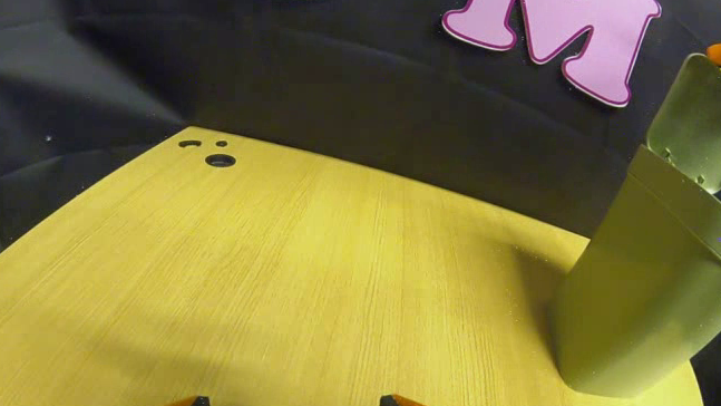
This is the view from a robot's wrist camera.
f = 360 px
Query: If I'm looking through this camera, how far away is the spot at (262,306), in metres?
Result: Approx. 0.336 metres.
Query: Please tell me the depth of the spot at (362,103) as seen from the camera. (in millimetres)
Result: Approx. 608 millimetres.
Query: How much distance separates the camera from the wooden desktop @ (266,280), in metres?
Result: Approx. 0.373 metres.
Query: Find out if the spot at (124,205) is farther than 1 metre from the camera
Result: Nope.
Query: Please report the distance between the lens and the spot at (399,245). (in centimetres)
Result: Approx. 51.3 centimetres.
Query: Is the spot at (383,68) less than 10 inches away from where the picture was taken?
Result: Nope.
